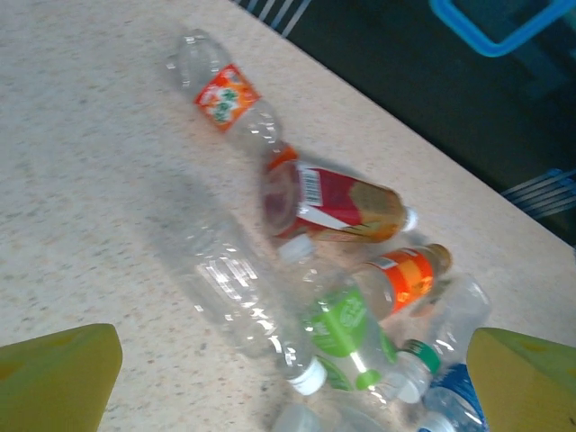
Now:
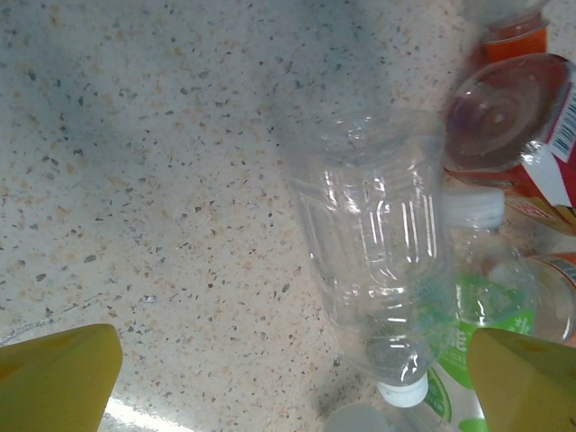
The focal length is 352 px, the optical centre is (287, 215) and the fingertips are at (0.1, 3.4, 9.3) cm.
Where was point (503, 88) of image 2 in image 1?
[278, 182]
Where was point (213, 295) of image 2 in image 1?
[155, 367]
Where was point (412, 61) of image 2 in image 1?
[229, 188]
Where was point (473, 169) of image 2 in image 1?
[283, 229]
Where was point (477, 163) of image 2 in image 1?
[283, 225]
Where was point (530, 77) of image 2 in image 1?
[284, 173]
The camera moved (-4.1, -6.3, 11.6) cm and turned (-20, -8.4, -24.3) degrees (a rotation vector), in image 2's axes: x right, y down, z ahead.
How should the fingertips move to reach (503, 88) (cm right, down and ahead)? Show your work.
In image 1: (278, 182)
Lens distortion: small
With the camera's turn undone = (278, 182) rotated by (20, 8.4, 24.3) degrees = (374, 62)
Parallax in x = 374 - 503 = -129 px
Pixels from centre = 374 - 287 = 87 px
Depth = (focal length · move right - pixels from centre · move ahead) / parallax = (352 · (-4.1) - 87 · 11.6) / (-129) = (-1443.2 - 1009.2) / (-129) = -2452.4 / (-129) = 19.0 cm
Right of the camera ≈ 11.8 cm
Down from the camera ≈ -7.0 cm
From the fingertips = (right, down, depth) - fingertips = (11.8, -7.0, 19.0) - (0.1, 3.4, 9.3) = (11.7, -10.4, 9.7) cm
If I closed now, would that point be between the fingertips? no
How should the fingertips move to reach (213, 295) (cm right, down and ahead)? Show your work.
In image 1: (155, 367)
Lens distortion: small
With the camera's turn undone = (155, 367) rotated by (20, 8.4, 24.3) degrees = (195, 186)
Parallax in y = 186 - 295 = -109 px
Pixels from centre = 186 - 215 = -29 px
Depth = (focal length · move down - pixels from centre · move ahead) / parallax = (352 · (-6.3) - (-29) · 11.6) / (-109) = (-2217.6 - (-336.4)) / (-109) = -1881.2 / (-109) = 17.3 cm
Right of the camera = (x - centre x) · depth / focal length = (213 - 287) · 17.3 / 352 = -3.6 cm
Down from the camera = (y - centre y) · depth / focal length = (295 - 215) · 17.3 / 352 = 3.9 cm
From the fingertips = (right, down, depth) - fingertips = (-3.6, 3.9, 17.3) - (0.1, 3.4, 9.3) = (-3.7, 0.5, 8.0) cm
If I closed now, would that point be between the fingertips? no
